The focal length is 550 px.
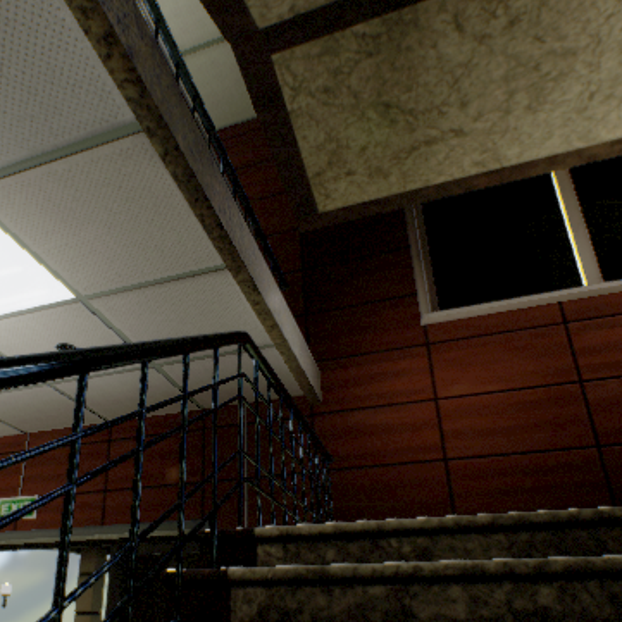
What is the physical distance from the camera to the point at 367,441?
4.51 m

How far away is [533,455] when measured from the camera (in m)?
4.22

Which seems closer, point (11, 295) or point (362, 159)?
point (11, 295)

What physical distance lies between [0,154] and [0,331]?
64.8 inches

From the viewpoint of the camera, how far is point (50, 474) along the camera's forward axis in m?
4.96

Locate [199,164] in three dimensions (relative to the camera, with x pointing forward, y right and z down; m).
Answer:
(2.53, -0.51, -0.63)

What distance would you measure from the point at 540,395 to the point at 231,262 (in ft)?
8.95

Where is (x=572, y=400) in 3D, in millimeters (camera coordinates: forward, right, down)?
(4379, 1878, 704)

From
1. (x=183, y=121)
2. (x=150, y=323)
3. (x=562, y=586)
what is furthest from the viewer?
(x=150, y=323)

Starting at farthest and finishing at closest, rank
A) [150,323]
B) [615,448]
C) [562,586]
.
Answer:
[615,448], [150,323], [562,586]

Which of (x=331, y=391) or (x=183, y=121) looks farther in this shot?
(x=331, y=391)

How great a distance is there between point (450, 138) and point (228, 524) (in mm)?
3633

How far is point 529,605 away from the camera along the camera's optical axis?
146 cm

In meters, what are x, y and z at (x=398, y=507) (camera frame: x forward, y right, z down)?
(4.20, 0.66, 1.52)

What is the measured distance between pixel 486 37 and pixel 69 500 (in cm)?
419

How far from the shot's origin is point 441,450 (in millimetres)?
4362

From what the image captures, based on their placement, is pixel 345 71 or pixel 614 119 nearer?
pixel 345 71

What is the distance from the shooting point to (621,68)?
4628 millimetres

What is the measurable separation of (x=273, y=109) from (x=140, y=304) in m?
1.98

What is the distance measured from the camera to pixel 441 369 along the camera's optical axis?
4.71 metres

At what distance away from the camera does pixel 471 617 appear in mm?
1469

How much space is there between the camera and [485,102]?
4724 millimetres

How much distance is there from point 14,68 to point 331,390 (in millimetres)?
3433
